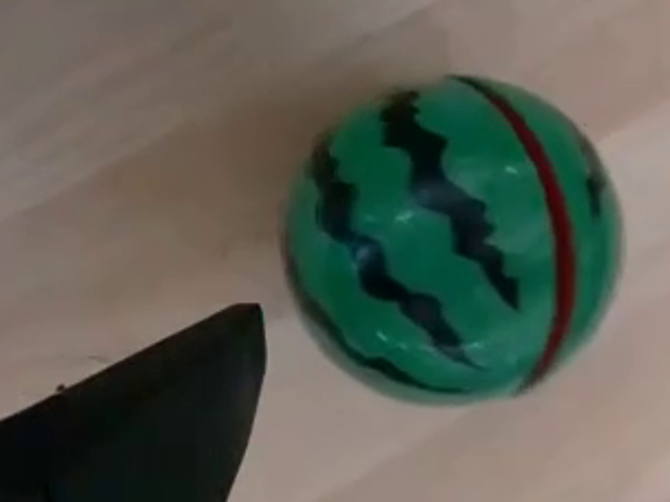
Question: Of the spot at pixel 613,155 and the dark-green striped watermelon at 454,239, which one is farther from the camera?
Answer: spot at pixel 613,155

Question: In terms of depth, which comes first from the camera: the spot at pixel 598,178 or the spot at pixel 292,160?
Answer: spot at pixel 598,178

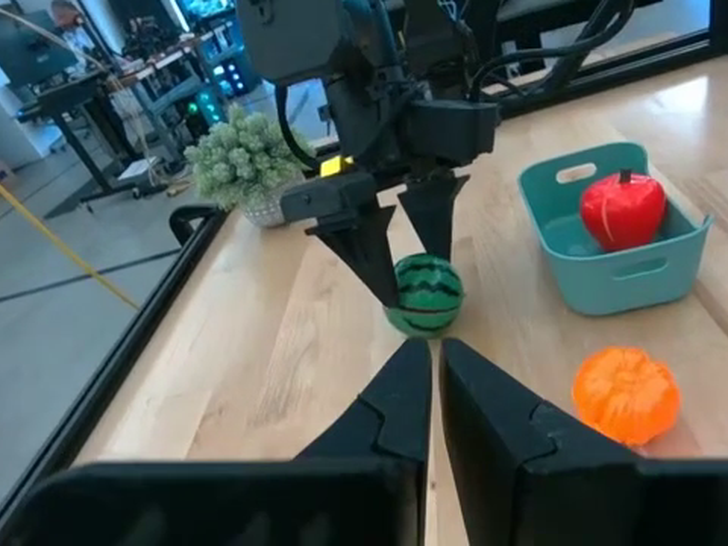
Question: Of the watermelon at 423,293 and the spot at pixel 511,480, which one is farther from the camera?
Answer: watermelon at 423,293

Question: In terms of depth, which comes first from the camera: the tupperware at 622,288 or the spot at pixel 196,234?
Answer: tupperware at 622,288

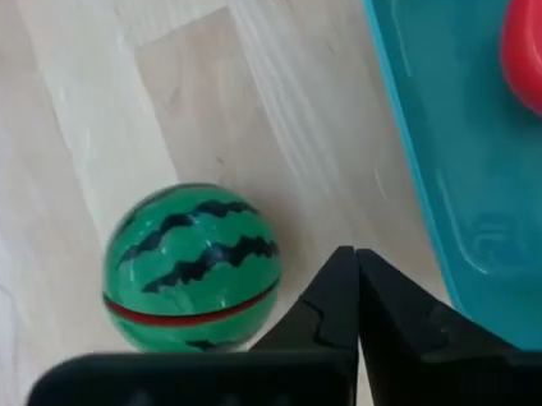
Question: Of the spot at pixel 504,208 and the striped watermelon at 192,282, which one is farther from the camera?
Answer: spot at pixel 504,208

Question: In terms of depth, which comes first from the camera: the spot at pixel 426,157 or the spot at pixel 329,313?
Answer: spot at pixel 329,313

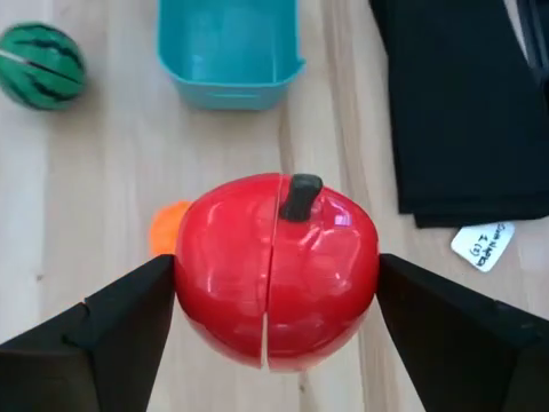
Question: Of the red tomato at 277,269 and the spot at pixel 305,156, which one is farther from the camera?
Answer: spot at pixel 305,156

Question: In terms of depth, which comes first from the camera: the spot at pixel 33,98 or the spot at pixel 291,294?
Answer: spot at pixel 291,294

